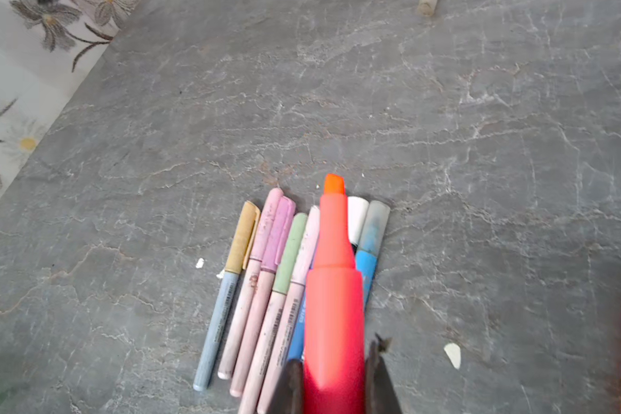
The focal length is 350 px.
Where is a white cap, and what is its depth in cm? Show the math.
Pixel: (358, 204)
Edge pixels: (358, 196), (358, 240)
Size in pixels = 240 - 196 = 44 px
Physical size: about 3.0 cm
Depth = focal length * physical size / size in pixels = 350 * 3.0 / 44 = 23.9 cm
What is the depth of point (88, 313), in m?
0.347
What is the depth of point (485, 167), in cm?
24.0
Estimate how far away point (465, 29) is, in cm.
29.7
